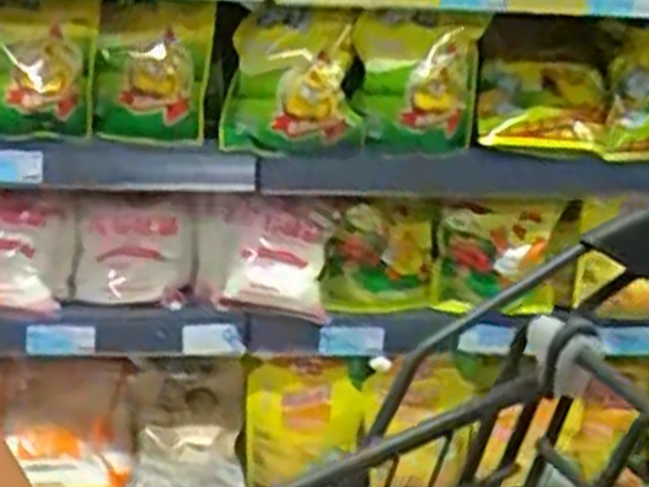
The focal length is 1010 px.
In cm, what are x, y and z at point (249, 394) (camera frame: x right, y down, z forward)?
(-9.6, 19.2, 128.7)

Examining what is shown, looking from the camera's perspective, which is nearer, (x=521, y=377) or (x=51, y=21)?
(x=521, y=377)

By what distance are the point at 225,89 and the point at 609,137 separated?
435mm

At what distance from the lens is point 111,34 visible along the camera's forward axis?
3.662 ft

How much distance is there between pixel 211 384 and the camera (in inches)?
52.09

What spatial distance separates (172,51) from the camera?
1.12m

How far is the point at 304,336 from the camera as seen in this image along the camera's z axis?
1.24 metres

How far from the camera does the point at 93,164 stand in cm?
112.0

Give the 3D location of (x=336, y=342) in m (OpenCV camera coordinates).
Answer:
(0.014, 0.121, 1.250)

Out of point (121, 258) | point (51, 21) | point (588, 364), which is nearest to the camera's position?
point (588, 364)

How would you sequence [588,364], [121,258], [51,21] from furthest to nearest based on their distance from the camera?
[121,258]
[51,21]
[588,364]

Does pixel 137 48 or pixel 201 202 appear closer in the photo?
pixel 137 48

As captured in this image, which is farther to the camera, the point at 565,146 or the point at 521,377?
the point at 565,146

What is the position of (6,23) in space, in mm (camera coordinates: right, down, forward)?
(-342, -237, 1066)

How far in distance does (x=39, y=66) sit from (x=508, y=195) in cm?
55.4

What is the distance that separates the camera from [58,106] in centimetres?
110.8

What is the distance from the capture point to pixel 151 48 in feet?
3.64

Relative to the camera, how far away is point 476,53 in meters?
1.17

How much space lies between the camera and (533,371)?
45.9 cm

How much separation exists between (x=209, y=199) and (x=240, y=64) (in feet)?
0.57

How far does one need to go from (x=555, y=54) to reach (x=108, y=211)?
0.55 m

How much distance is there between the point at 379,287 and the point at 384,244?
55 mm

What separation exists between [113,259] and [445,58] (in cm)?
45.9
